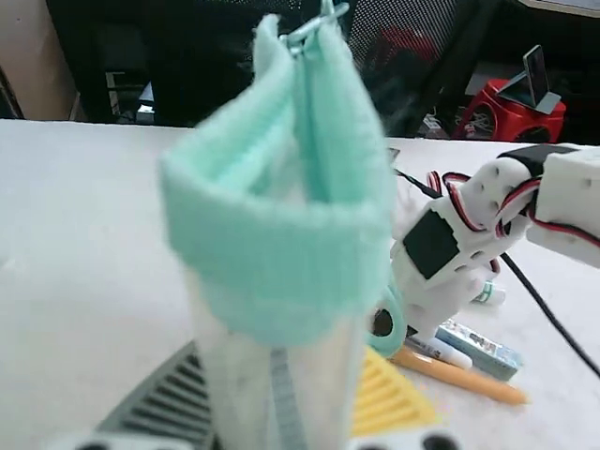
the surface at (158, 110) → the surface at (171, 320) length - 46 cm
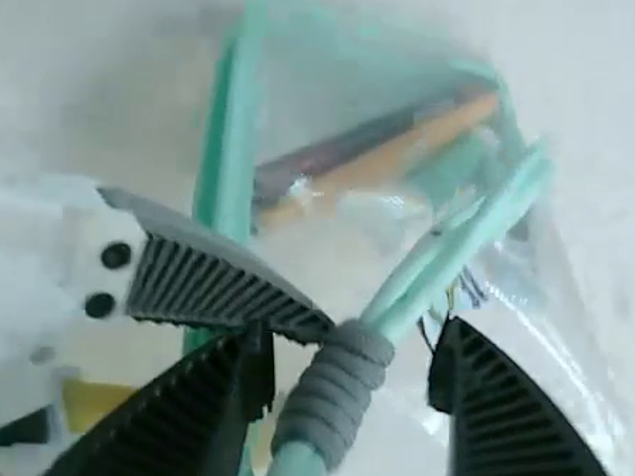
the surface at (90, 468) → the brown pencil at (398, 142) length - 23 cm
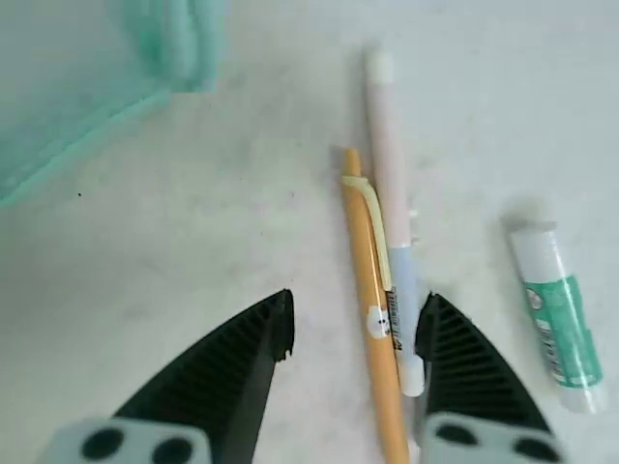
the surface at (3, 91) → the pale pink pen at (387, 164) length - 15 cm
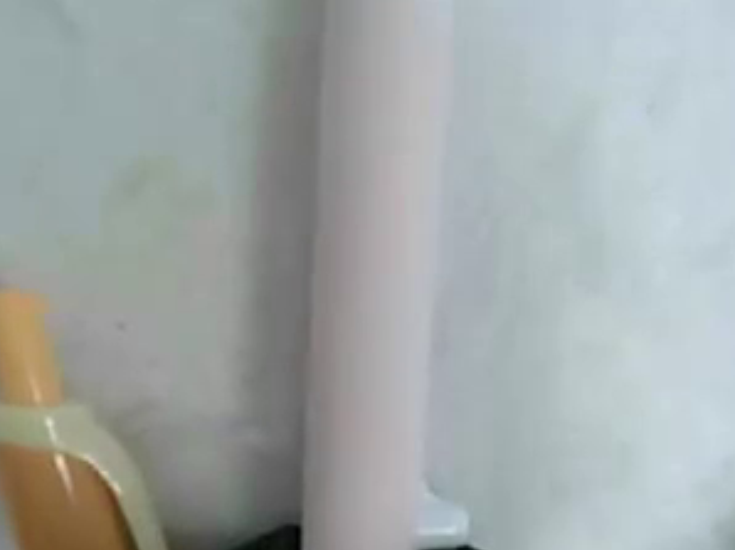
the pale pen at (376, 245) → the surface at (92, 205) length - 3 cm
